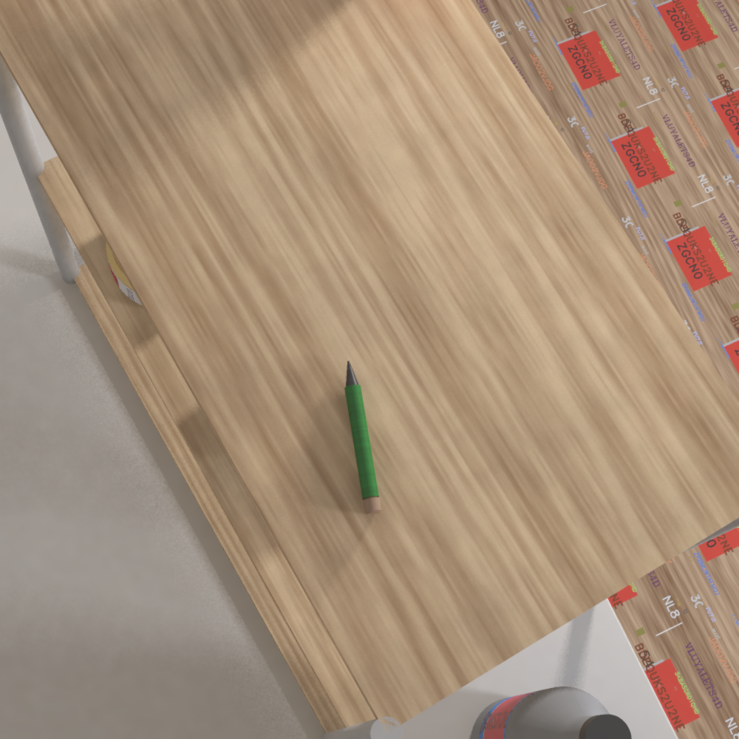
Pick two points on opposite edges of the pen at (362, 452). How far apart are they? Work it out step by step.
Actual span ≈ 8.7 cm
Edges: (347, 360), (373, 514)
Apparent span = √((373 − 347)² + (514 − 360)²) = 156 px
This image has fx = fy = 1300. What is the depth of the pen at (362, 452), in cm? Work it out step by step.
Distance from the camera = focal length × actual span ÷ apparent span = 1300 × 8.7 ÷ 156 = 72.5 cm
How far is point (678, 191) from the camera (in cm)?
218.9
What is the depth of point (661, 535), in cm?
71.7
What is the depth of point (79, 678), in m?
1.099
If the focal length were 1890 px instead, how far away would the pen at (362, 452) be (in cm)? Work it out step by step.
Distance from the camera = focal length × actual span ÷ apparent span = 1890 × 8.7 ÷ 156 = 105.4 cm
